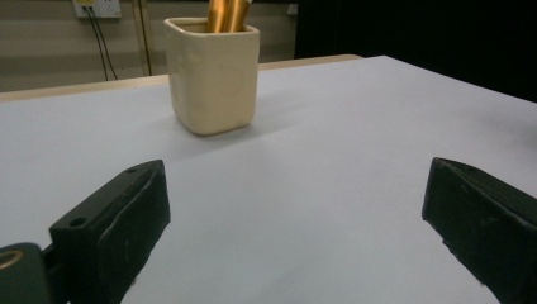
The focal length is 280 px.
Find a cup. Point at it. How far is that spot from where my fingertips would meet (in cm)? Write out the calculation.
Where the fingertips would meet: at (293, 167), depth ≈ 11.2 cm
Cup: at (213, 72), depth ≈ 26.3 cm
Forward = object depth - fingertip depth = 26.3 - 11.2 = 15.1 cm
Right of the fingertips ≈ -6.3 cm
Down from the fingertips ≈ -8.2 cm
Straight-line distance = √(forward² + right² + down²) = √(15.1² + (-6.3)² + (-8.2)²) = 18.3 cm
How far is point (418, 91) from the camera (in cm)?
49.5
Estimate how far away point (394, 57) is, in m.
1.21
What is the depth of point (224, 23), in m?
0.30
